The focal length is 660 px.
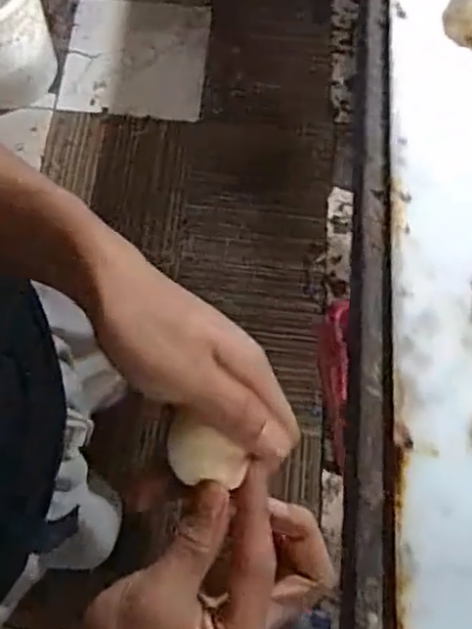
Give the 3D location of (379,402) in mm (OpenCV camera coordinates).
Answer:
(136, 82, 650)

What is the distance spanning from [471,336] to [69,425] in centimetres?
39.4

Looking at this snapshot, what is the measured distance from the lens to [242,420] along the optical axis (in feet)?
1.078

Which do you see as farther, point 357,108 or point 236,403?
point 357,108

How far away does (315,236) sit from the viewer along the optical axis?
5.465 ft

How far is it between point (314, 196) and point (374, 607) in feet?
3.970

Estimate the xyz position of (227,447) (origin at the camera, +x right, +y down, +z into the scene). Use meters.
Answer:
(-0.005, 0.065, 0.335)

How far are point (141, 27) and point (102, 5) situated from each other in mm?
147

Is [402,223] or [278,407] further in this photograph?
[402,223]

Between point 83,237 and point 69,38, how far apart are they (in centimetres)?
170.0

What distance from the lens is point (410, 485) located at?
2.023ft

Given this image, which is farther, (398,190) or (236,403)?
(398,190)

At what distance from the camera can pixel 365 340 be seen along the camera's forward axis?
0.671 meters

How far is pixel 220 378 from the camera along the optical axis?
327mm

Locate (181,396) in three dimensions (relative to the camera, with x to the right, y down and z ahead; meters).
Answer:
(-0.027, 0.039, 0.326)

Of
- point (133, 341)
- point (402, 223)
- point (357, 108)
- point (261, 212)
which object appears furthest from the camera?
point (261, 212)

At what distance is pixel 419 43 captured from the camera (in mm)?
767

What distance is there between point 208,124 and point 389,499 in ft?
4.525

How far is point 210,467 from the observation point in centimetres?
33.8

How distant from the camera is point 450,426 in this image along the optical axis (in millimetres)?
625

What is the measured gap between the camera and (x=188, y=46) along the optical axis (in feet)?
6.139

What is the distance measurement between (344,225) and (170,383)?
1.038 meters

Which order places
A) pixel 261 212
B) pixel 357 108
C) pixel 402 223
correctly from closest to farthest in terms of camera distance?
pixel 402 223
pixel 357 108
pixel 261 212
